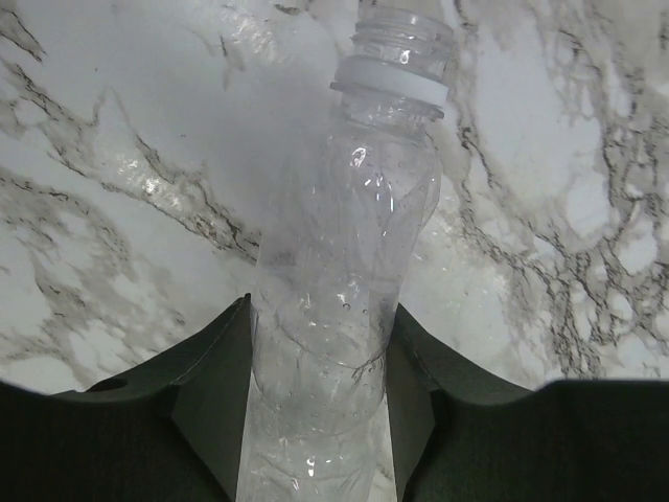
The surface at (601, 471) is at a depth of 33 millimeters.
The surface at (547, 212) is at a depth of 199 millimeters.
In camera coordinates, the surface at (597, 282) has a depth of 218 millimeters.
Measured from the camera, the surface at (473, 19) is 164 millimeters away.
